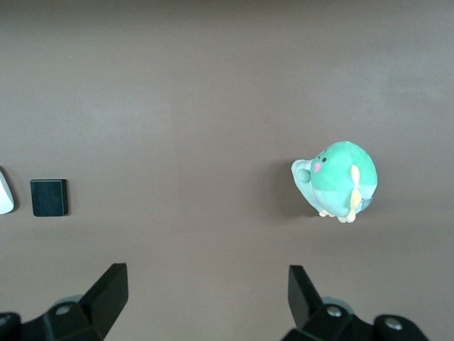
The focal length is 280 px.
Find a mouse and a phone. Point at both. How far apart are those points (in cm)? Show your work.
Mouse: pixel (5, 192), depth ≈ 61.4 cm
Phone: pixel (50, 196), depth ≈ 61.3 cm
Difference across the image ≈ 10.2 cm
Depth difference = 61.4 − 61.3 = 0.1 cm
Distance = √(difference across the image² + depth difference²) = √(10.2² + 0.1²) = 10.2 cm
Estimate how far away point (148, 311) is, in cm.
65.1
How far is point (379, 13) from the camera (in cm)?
57.1
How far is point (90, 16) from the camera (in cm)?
59.0
